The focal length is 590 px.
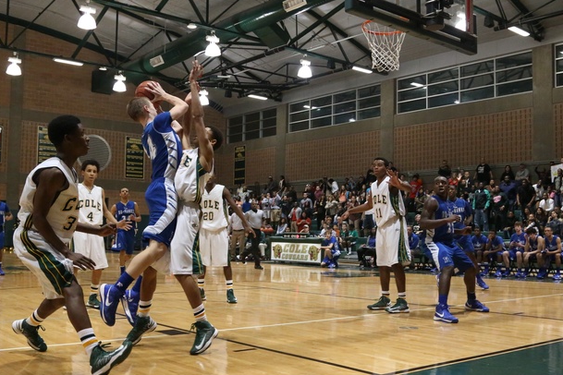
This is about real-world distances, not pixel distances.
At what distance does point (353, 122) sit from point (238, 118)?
8.08 meters

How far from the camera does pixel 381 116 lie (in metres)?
24.3

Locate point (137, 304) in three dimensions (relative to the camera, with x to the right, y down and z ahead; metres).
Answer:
(-1.39, 1.13, 5.68)

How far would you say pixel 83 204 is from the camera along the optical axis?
7568mm

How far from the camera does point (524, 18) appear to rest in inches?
716

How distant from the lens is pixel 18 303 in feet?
24.7

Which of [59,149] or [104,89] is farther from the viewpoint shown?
[104,89]

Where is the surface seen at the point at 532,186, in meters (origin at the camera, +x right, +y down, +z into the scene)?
(7.74, -0.04, 17.83)

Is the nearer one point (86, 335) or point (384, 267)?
point (86, 335)

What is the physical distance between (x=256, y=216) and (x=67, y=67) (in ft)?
43.7

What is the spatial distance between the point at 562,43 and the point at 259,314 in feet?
54.3

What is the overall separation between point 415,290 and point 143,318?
266 inches

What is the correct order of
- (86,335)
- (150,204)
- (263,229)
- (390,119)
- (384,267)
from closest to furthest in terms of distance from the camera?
1. (86,335)
2. (150,204)
3. (384,267)
4. (263,229)
5. (390,119)

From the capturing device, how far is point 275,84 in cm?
2755

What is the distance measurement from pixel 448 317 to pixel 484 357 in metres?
1.92

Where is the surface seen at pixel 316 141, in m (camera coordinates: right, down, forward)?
(1.62, -2.09, 26.87)

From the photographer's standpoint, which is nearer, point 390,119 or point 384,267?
point 384,267

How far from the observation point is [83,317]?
12.3 ft

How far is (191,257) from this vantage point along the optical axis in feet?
14.9

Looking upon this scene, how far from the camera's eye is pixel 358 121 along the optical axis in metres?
25.2

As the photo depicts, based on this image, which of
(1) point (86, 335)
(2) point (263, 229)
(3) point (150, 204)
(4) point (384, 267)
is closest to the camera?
(1) point (86, 335)

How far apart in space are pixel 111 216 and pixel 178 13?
623 inches

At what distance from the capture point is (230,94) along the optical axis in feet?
89.4
